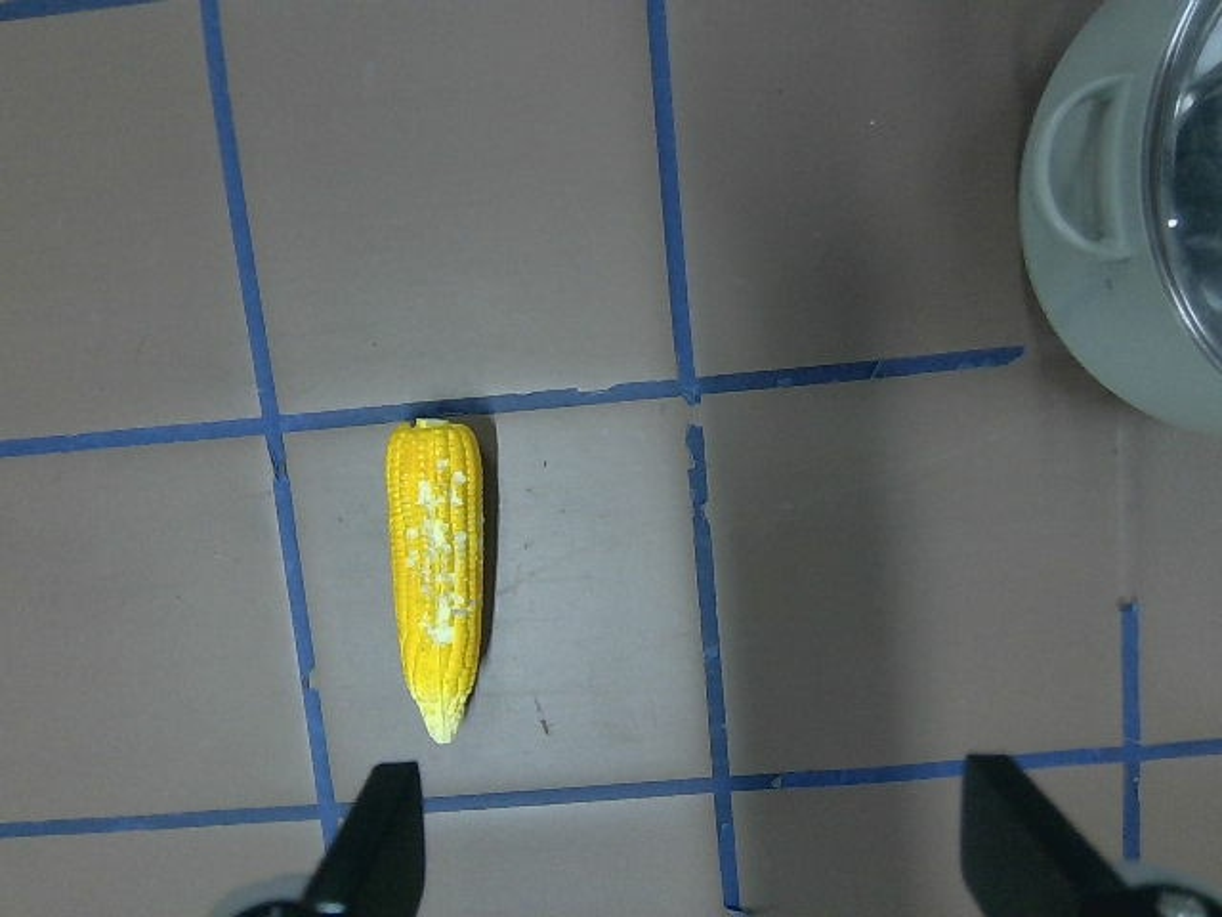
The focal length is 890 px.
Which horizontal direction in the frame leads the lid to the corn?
Left

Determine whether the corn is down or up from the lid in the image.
Down

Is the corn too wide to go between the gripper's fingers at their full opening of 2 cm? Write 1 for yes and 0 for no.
1

